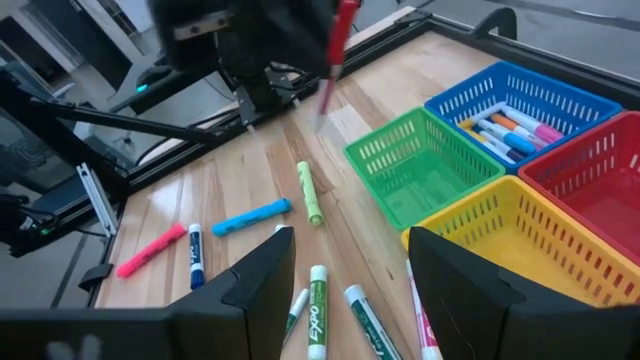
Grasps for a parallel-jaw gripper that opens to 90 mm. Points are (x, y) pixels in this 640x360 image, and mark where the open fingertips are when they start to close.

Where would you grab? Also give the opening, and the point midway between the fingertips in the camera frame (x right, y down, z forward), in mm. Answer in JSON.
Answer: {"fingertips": [[188, 260], [212, 251]], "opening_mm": 39, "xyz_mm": [-169, 104, 454]}

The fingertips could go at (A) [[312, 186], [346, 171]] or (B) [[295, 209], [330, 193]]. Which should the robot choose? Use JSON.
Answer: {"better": "B", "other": "finger_hits_object"}

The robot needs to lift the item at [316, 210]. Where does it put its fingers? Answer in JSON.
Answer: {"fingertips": [[298, 198], [322, 187]]}

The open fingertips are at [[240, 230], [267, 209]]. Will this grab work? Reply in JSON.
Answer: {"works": false, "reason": "finger_hits_object"}

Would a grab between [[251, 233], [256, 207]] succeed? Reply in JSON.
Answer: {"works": true}

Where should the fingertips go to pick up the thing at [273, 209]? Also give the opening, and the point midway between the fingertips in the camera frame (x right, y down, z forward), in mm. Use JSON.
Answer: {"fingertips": [[234, 243], [239, 211]], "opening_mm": 61, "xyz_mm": [-121, 64, 466]}

